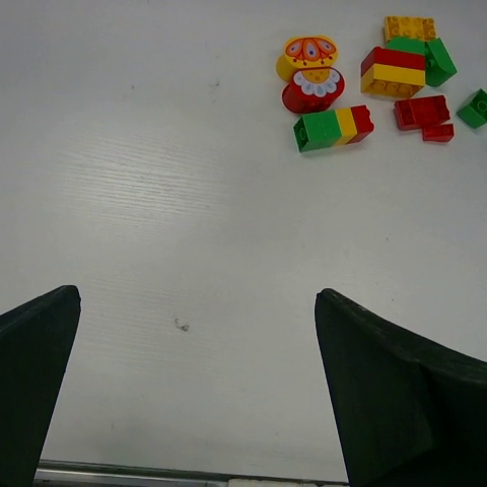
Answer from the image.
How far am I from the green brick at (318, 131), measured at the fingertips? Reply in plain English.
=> Measured at the fingertips, my distance to the green brick at (318, 131) is 33.3 cm.
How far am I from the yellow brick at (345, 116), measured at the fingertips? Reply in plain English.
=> Measured at the fingertips, my distance to the yellow brick at (345, 116) is 35.9 cm.
